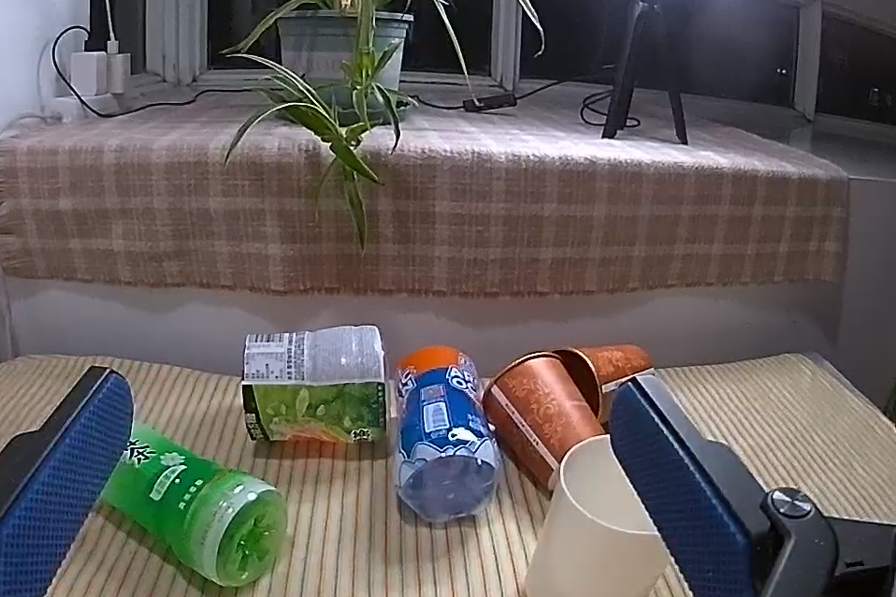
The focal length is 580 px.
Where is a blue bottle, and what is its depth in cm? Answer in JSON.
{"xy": [443, 445], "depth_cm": 30.9}
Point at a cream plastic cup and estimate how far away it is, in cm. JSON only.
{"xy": [593, 544], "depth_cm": 21.1}
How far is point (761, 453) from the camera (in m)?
0.354
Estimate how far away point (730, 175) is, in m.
0.482
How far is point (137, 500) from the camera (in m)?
0.274
